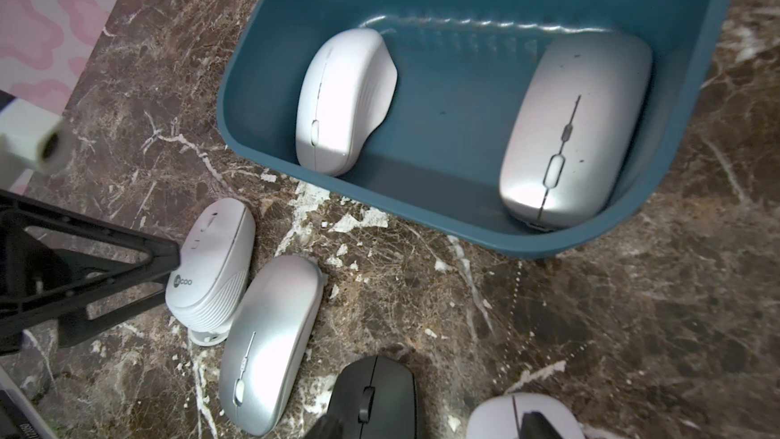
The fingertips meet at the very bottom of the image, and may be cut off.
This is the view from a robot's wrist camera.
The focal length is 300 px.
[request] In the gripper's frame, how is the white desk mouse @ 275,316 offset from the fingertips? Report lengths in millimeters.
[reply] left: 98 mm, then down: 28 mm, then forward: 95 mm
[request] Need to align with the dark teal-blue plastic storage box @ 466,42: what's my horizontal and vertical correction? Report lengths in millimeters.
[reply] right: 27 mm, then up: 122 mm
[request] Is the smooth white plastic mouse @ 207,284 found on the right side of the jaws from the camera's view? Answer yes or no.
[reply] no
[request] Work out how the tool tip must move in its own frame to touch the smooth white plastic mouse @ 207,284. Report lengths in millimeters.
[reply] left: 158 mm, then down: 23 mm, then forward: 122 mm
